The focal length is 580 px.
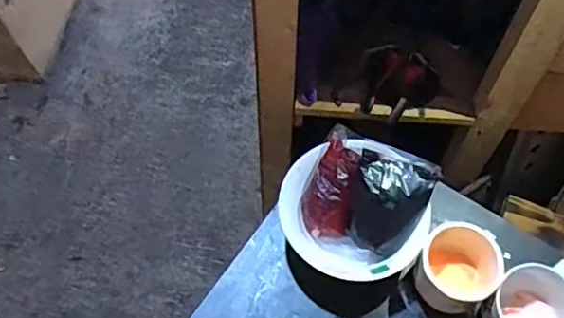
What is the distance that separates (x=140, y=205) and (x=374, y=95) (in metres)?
0.849

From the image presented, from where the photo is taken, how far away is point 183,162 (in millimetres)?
1478

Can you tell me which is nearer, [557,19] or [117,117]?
[557,19]

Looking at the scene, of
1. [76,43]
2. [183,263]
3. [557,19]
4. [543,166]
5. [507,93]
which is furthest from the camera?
[76,43]

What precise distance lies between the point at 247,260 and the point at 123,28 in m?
1.286

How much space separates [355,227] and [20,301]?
1.015 meters

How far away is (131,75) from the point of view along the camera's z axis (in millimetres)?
1636

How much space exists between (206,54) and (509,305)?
4.123 ft

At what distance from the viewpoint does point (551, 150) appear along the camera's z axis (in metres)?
0.926

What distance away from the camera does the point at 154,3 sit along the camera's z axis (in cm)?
177.4

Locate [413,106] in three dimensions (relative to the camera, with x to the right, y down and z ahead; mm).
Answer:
(174, -69, 754)

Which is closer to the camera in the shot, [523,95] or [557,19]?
[557,19]

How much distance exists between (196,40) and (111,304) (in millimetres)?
793

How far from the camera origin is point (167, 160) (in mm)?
1486

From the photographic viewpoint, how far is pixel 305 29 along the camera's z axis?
29.26 inches

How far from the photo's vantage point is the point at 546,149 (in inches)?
36.49

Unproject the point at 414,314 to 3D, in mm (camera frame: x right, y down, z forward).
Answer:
(138, 161, 607)

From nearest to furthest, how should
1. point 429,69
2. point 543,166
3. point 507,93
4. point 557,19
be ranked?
1. point 557,19
2. point 507,93
3. point 429,69
4. point 543,166

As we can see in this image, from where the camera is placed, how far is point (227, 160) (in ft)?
4.832

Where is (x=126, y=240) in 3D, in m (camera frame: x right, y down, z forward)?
(-0.369, 0.192, 1.387)

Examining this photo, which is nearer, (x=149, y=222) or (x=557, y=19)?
(x=557, y=19)

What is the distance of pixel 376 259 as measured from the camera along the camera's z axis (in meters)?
0.601

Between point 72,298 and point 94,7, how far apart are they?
906mm
